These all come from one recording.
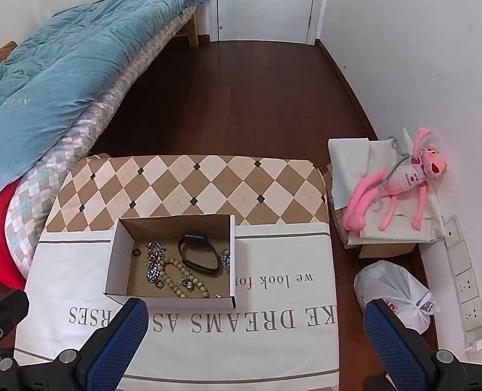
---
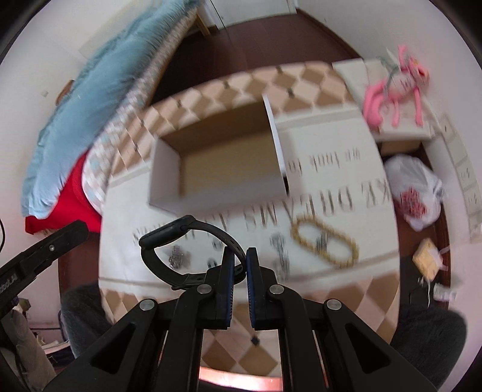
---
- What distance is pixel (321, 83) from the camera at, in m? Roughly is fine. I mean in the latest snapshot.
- 0.28 m
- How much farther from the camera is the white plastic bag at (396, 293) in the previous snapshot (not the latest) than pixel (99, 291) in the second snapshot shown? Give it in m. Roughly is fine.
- 0.31 m
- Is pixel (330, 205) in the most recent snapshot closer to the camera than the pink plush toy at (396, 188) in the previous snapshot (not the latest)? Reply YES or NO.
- YES
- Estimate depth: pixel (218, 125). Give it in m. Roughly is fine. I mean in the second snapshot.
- 0.26 m
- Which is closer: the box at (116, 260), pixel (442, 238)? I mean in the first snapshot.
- the box at (116, 260)
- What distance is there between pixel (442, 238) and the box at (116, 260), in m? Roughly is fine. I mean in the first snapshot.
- 0.89 m
